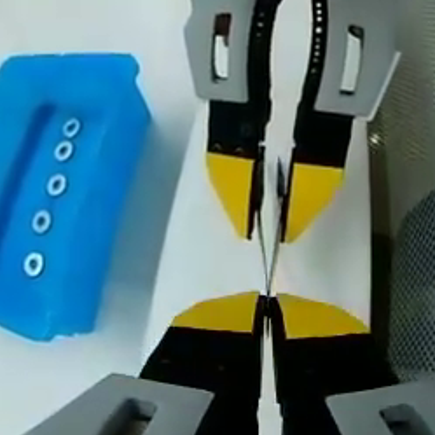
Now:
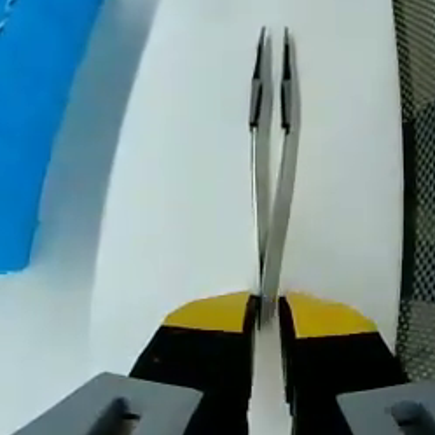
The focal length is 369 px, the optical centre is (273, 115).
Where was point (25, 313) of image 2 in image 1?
[85, 365]
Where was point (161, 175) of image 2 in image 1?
[195, 270]
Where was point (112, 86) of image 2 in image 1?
[156, 204]
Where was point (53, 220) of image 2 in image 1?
[112, 299]
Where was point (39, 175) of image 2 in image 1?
[102, 267]
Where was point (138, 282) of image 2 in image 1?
hidden
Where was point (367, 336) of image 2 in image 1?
on the gripper
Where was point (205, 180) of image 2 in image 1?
[226, 274]
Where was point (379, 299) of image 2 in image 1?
hidden
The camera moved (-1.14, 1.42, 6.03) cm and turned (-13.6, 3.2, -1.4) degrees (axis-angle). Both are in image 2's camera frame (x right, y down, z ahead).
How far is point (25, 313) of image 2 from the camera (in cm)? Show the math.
Same point in image 1: (85, 365)
Lens distortion: too large to triangulate
Depth ≈ 11.4 cm
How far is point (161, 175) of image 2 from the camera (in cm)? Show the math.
Same point in image 1: (195, 270)
Lens distortion: too large to triangulate
Depth ≈ 13.8 cm
